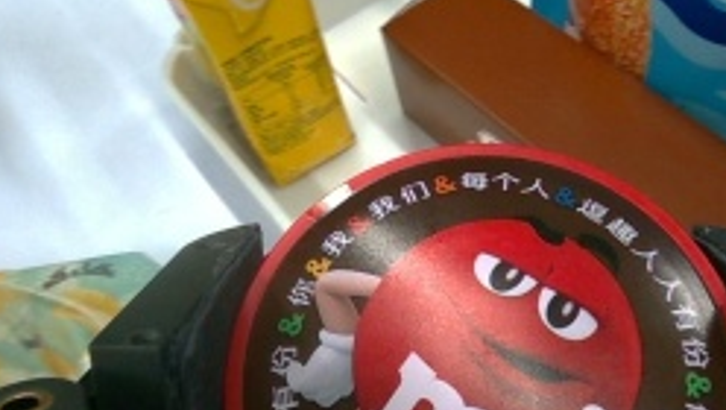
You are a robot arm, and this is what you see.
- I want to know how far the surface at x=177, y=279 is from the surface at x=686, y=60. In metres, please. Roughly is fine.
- 0.18 meters.
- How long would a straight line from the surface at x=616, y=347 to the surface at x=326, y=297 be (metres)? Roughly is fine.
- 0.04 meters.
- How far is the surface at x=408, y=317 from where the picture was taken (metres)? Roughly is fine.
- 0.08 meters.
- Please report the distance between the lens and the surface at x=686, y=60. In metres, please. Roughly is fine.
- 0.20 meters.
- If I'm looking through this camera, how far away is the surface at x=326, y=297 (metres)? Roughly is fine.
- 0.08 meters.
